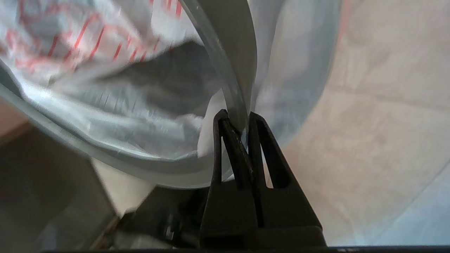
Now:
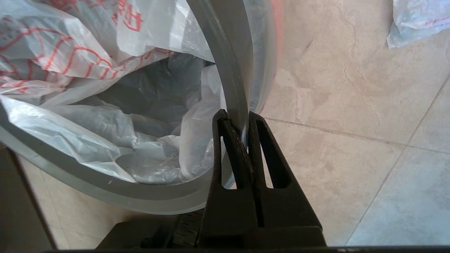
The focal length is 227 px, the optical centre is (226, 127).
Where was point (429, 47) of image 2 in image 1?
out of view
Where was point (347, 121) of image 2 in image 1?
[410, 86]
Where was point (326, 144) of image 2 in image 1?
[379, 114]
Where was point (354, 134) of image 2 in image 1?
[418, 101]
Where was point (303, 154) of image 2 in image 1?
[350, 124]
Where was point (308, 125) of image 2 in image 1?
[359, 91]
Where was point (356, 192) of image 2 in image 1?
[412, 169]
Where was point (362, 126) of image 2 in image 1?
[431, 92]
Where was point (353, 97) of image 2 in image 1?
[423, 55]
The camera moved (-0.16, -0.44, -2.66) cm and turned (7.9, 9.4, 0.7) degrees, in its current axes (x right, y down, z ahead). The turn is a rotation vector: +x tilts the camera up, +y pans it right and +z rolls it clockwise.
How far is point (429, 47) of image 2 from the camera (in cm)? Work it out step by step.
In image 1: out of view, so can't triangulate
Estimated depth ≈ 34.0 cm
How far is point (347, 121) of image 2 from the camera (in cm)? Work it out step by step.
In image 1: (410, 86)
Lens distortion: small
Without the rotation = (410, 86) rotated by (-7.9, -9.4, -0.7) degrees = (353, 119)
Disparity in x = 353 - 347 = 6 px, too small to triangulate
Estimated depth ≈ 42.4 cm
